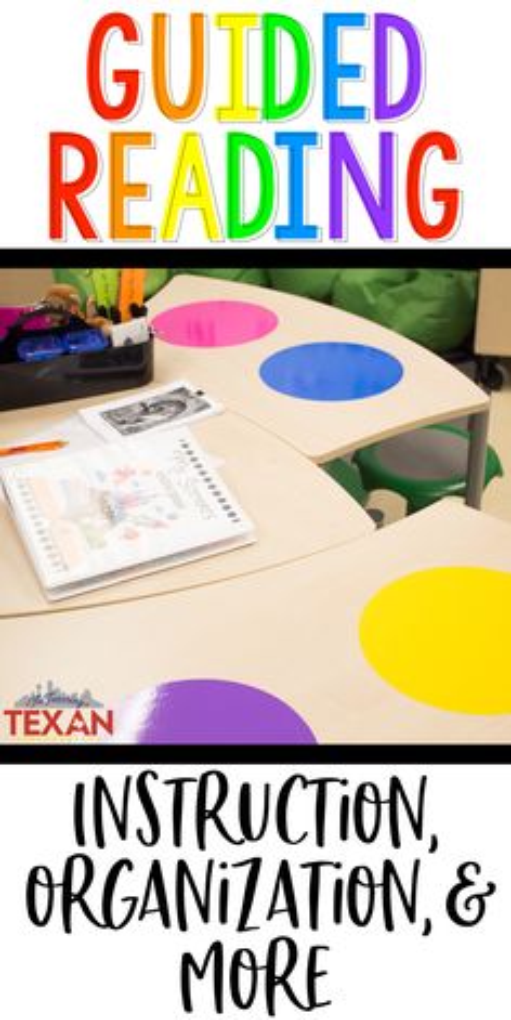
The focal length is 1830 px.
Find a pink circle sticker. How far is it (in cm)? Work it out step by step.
Pixel: (215, 323)
Edge pixels: (154, 328), (278, 321)
Apparent span = √((278 - 154)² + (328 - 321)²) = 124 px
True span ≈ 24.6 cm
Distance from the camera = focal length × true span / apparent span = 1830 × 24.6 / 124 = 363.0 cm
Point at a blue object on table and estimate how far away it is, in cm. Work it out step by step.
Pixel: (332, 371)
Edge pixels: (260, 371), (401, 371)
Apparent span = 401 - 260 = 141 px
True span ≈ 26.4 cm
Distance from the camera = focal length × true span / apparent span = 1830 × 26.4 / 141 = 342.6 cm
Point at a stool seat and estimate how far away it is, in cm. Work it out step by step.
Pixel: (423, 464)
Edge pixels: (360, 468), (499, 460)
Apparent span = √((499 - 360)² + (468 - 460)²) = 139 px
True span ≈ 28.5 cm
Distance from the camera = focal length × true span / apparent span = 1830 × 28.5 / 139 = 375.2 cm
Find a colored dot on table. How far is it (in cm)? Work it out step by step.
Pixel: (208, 715)
Edge pixels: (118, 713), (306, 724)
Apparent span = √((306 - 118)² + (724 - 713)²) = 188 px
True span ≈ 27.4 cm
Distance from the camera = focal length × true span / apparent span = 1830 × 27.4 / 188 = 266.7 cm
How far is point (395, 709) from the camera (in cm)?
267.3
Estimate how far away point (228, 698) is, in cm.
268.2
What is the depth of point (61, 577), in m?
2.85
